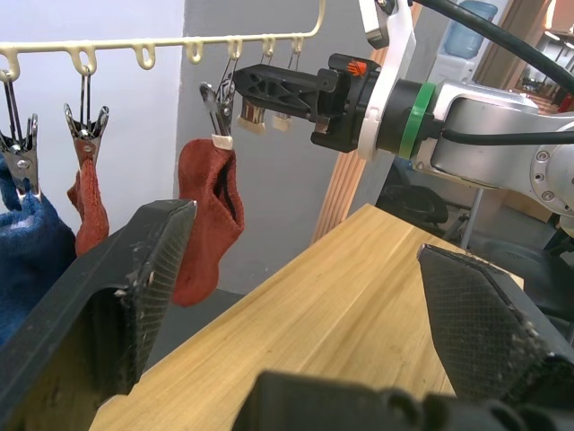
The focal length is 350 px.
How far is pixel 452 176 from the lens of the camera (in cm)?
21.4

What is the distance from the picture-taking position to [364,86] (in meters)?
0.209

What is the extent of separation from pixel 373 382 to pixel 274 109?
272 mm

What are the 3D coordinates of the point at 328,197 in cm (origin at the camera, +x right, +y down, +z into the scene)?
(7.4, -3.4, 64.6)

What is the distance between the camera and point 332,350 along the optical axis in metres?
0.372

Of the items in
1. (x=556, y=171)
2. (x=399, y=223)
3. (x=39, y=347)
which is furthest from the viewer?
(x=399, y=223)

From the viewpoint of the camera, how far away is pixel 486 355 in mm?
72

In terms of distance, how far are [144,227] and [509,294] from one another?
0.257 ft

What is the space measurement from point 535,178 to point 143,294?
21.6 cm

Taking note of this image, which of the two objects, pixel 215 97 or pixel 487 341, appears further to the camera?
pixel 215 97

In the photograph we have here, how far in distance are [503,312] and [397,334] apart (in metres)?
0.352

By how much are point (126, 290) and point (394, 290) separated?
1.435 ft

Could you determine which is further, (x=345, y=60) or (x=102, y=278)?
(x=345, y=60)

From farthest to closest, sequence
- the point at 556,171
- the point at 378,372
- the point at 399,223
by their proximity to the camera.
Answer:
the point at 399,223 → the point at 378,372 → the point at 556,171

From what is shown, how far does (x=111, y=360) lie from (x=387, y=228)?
22.49 inches

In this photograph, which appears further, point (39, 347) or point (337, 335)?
point (337, 335)

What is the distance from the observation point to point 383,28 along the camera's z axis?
208 mm

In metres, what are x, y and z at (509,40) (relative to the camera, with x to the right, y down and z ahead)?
(0.110, -0.087, 0.172)

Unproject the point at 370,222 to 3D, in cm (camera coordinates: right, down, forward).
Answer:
(14.5, 1.1, 62.1)

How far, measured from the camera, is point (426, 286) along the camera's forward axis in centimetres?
10.3

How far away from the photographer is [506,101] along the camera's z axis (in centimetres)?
18.8

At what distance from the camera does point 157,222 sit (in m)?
0.077

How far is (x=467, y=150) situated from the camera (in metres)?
0.203
